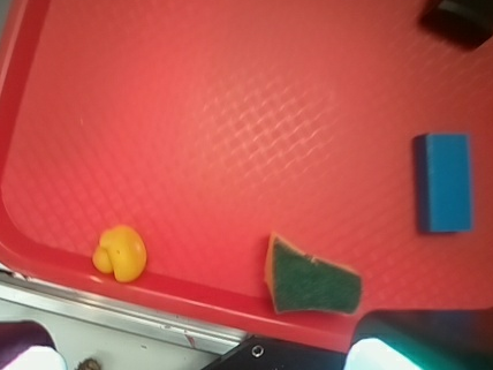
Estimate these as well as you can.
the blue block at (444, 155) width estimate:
3.4 cm
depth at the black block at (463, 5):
23.1 cm
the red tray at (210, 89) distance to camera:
24.8 cm
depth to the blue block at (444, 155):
23.3 cm
